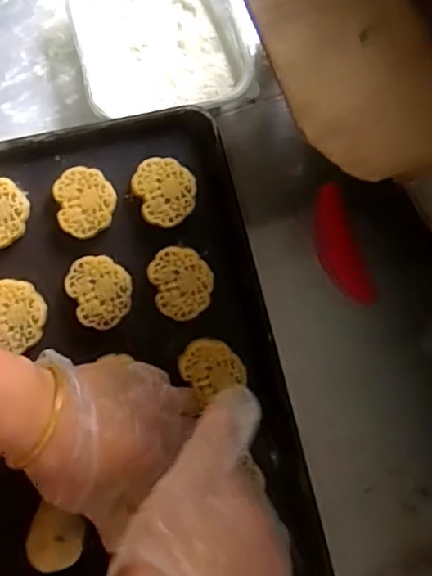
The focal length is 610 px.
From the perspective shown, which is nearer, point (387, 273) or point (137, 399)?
point (137, 399)

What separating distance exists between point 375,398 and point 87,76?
401mm

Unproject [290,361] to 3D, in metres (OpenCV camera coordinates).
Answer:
(0.068, 0.065, 0.641)

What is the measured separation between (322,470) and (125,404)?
0.256 meters

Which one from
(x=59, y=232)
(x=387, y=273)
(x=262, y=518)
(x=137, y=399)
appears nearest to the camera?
(x=262, y=518)

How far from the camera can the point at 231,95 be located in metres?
0.552

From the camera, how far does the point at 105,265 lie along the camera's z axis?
51.7 centimetres

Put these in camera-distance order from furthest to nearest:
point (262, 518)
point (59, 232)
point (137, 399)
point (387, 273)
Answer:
1. point (387, 273)
2. point (59, 232)
3. point (137, 399)
4. point (262, 518)

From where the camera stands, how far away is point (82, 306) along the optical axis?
0.513 metres

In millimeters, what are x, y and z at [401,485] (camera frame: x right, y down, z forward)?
(160, 166, 628)

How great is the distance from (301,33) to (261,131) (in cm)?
31.9

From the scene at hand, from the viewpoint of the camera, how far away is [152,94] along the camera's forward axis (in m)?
0.559

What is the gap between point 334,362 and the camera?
2.084 feet

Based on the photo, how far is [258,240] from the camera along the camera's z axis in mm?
625

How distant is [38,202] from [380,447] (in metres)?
0.382

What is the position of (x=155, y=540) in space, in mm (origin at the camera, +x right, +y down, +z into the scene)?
(-34, 124, 348)

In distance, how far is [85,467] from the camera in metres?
0.414

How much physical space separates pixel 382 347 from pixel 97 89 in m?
0.361

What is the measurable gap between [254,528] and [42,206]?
298 mm

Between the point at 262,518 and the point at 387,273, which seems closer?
the point at 262,518

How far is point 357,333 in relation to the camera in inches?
24.84

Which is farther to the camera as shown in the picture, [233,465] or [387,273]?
[387,273]

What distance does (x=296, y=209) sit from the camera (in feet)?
2.014
